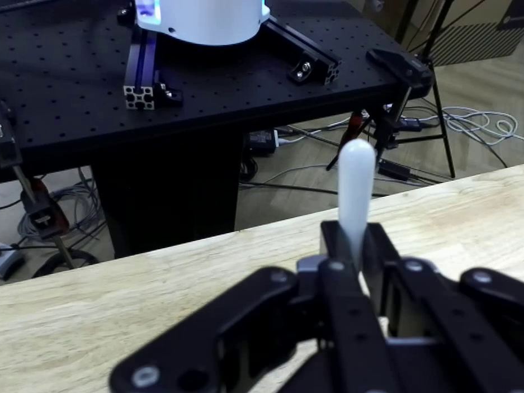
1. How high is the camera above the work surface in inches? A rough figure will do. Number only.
15
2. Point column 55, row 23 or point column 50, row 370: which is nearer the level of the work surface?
point column 50, row 370
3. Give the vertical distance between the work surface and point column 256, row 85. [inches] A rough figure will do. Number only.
3
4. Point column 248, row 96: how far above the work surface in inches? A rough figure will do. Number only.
3
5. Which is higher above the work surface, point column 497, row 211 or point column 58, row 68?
point column 58, row 68
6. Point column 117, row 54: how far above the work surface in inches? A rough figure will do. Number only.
3
